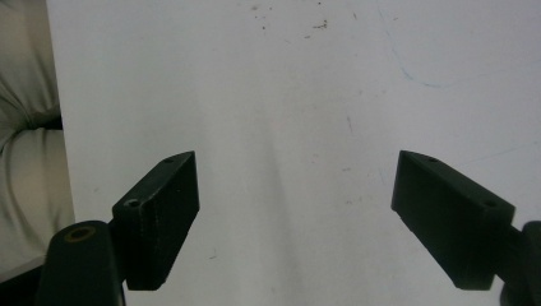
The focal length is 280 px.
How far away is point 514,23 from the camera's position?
0.27 meters

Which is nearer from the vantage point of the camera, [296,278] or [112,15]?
[296,278]

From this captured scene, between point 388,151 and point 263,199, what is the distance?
4.50 inches

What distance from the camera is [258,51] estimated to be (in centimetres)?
24.8

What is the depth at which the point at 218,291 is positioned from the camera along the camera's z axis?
0.21 m

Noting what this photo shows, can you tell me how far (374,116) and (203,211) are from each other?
0.542ft

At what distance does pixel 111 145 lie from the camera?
22.7 centimetres

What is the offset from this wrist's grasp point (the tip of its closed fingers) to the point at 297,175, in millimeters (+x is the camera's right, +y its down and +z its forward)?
(14, 12, 117)

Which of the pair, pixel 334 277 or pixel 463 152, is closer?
pixel 334 277

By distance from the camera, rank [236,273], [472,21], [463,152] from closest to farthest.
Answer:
[236,273]
[463,152]
[472,21]

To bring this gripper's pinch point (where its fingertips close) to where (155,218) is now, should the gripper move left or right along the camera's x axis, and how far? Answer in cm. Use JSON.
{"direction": "left", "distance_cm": 3.8}

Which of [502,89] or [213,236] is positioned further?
[502,89]

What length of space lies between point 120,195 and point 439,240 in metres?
0.22

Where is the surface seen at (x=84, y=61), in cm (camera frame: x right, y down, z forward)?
(-16.1, -7.9, 24.0)

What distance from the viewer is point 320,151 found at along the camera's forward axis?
234 mm

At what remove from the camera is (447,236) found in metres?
0.08

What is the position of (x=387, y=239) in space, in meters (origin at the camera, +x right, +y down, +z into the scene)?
(0.095, 0.070, 0.223)

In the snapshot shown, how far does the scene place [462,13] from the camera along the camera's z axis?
266mm

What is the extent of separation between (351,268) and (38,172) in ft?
1.26

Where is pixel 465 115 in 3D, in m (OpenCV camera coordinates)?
(0.175, -0.033, 0.247)

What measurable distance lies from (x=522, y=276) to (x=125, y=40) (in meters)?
0.29

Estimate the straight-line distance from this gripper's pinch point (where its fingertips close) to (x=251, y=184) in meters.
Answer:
0.12

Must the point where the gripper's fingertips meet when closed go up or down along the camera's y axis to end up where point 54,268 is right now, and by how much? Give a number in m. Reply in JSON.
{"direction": "down", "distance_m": 0.016}

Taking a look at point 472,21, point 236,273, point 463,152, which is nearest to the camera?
point 236,273

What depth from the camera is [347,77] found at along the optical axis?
0.25 m

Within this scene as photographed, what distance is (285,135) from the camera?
235 millimetres
